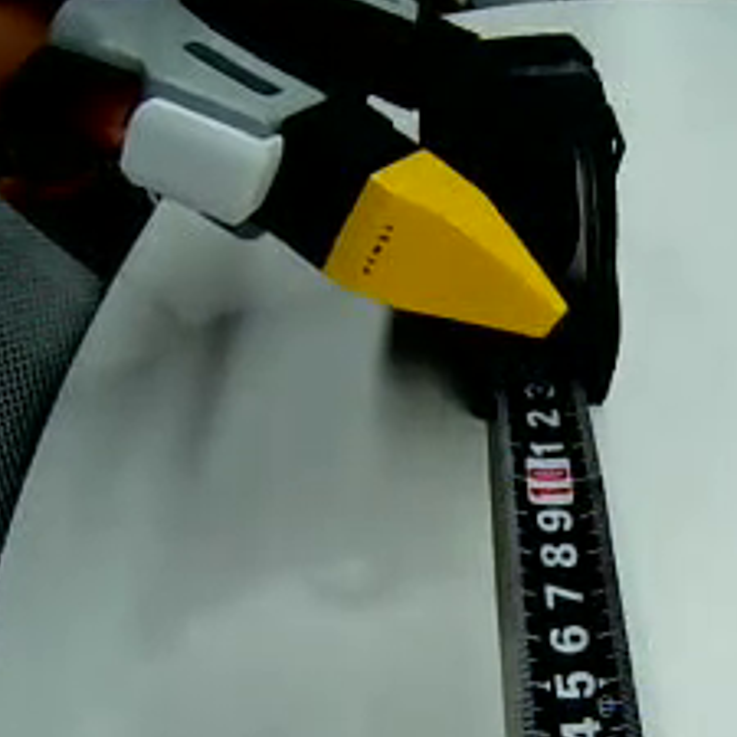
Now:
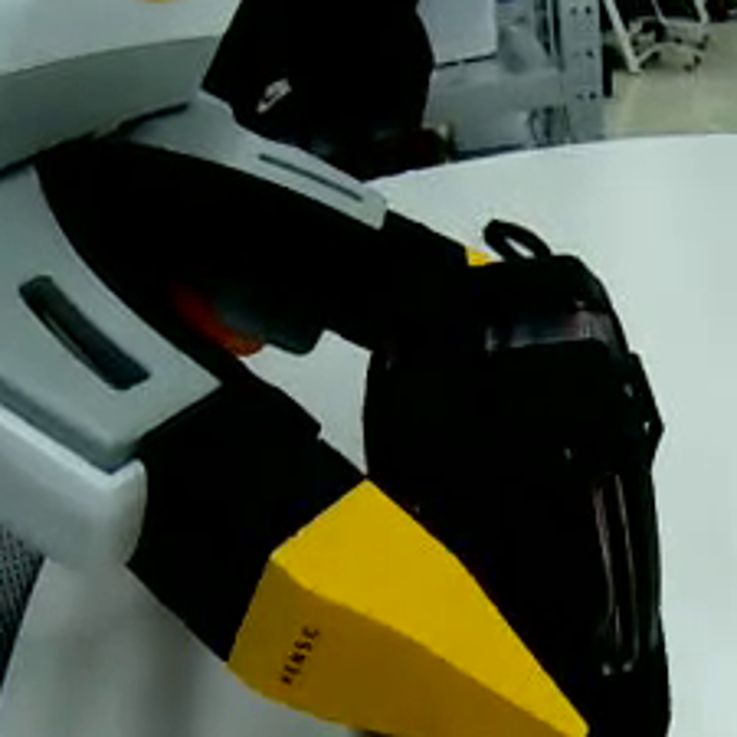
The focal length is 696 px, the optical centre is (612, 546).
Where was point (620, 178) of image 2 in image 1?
[624, 28]
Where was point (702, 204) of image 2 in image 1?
[698, 52]
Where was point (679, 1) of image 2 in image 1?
out of view
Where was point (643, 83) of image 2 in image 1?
out of view
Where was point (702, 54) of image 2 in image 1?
out of view
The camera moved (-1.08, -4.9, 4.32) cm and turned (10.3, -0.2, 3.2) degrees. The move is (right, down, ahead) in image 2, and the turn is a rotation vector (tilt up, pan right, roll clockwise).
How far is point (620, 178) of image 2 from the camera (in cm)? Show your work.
In image 1: (624, 28)
Lens distortion: too large to triangulate
Estimated depth: about 38.0 cm
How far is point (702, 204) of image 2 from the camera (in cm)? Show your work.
In image 1: (698, 52)
Lens distortion: too large to triangulate
Estimated depth: about 34.7 cm
